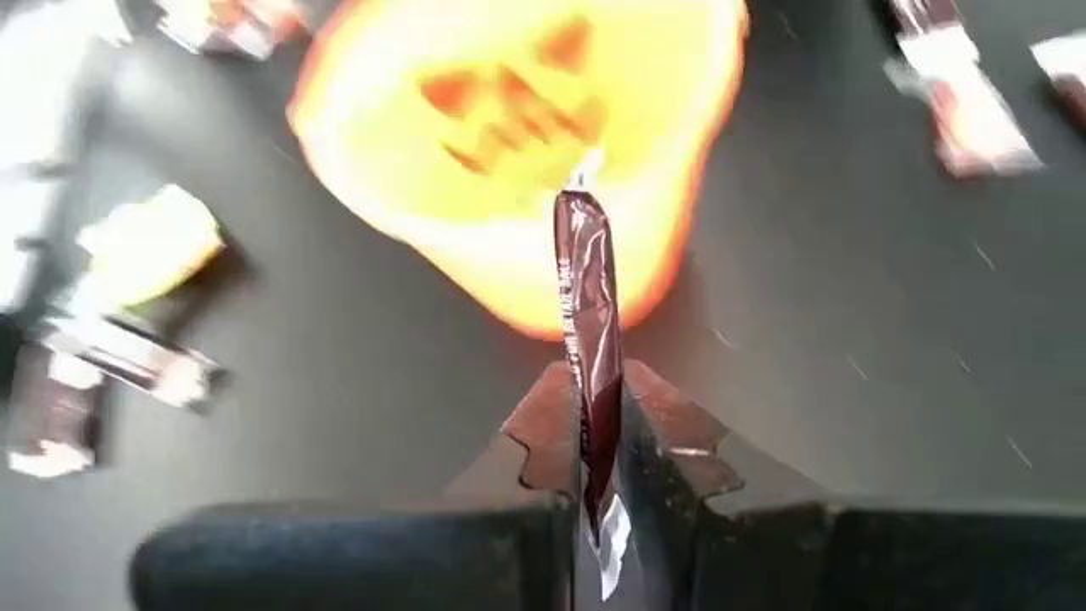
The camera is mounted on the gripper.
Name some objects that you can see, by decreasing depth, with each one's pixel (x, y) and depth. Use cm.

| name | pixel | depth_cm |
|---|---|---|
| red white candy wrapper | [124, 352] | 30.0 |
| orange pumpkin bowl | [453, 131] | 26.7 |
| red white candy wrapper | [978, 134] | 25.4 |
| red white candy wrapper | [582, 229] | 10.3 |

